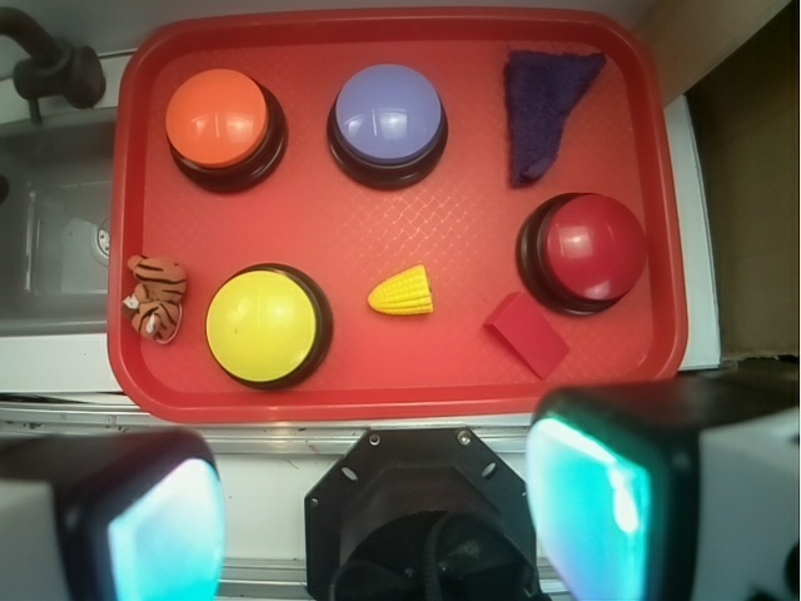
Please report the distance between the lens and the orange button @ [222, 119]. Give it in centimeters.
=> 26.3 cm
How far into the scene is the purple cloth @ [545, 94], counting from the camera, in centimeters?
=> 29.3 cm
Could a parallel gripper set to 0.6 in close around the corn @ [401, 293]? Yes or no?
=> No
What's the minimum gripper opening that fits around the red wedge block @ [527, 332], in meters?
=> 0.032 m
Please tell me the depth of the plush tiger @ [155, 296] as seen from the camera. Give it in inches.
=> 10.3 in
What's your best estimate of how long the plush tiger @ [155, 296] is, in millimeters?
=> 51 mm
